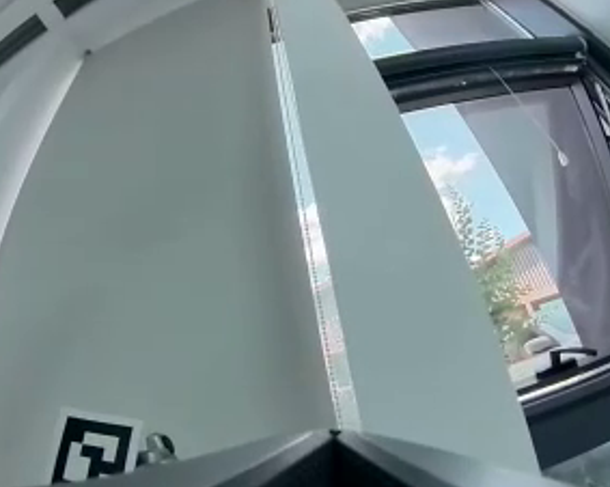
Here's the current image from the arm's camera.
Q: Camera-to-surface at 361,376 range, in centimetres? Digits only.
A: 17.3
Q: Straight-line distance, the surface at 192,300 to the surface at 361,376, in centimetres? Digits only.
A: 30.2
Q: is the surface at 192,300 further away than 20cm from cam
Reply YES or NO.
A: YES
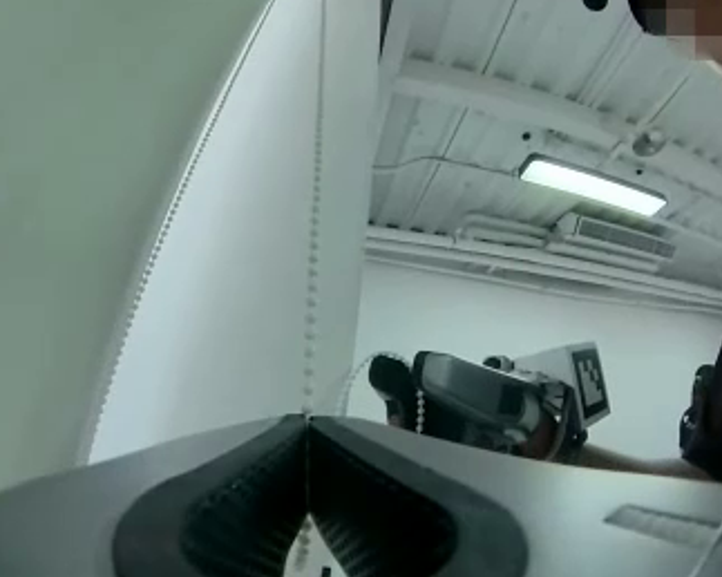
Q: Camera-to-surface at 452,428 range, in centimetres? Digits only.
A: 25.1
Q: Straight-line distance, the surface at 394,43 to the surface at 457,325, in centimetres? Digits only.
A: 226.3
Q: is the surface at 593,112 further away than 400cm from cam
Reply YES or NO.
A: NO
